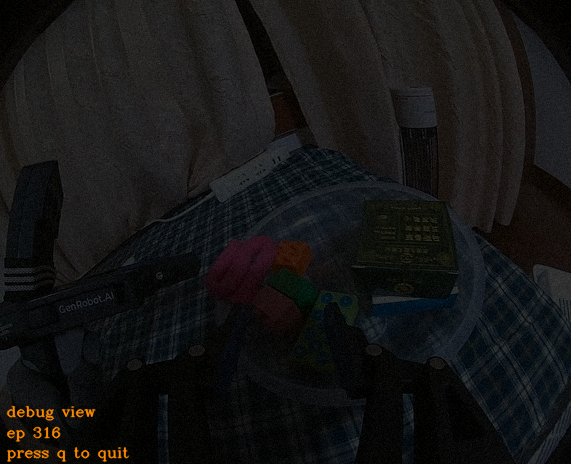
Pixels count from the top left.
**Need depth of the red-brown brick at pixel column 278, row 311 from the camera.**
15.3 cm.

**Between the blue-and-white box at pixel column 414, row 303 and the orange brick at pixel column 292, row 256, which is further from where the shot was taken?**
The orange brick.

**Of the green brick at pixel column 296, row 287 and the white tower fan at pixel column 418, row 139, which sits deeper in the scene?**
The white tower fan.

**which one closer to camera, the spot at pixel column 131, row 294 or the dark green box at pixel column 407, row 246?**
The spot at pixel column 131, row 294.

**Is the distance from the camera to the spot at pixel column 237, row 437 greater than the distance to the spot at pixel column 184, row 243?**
No.

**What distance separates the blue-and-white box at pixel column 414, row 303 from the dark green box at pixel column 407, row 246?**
4.2 cm.

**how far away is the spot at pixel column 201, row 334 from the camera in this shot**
20.0 cm.

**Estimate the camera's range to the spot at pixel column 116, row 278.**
8.8 cm.

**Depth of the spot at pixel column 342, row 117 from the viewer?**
45.3 cm.

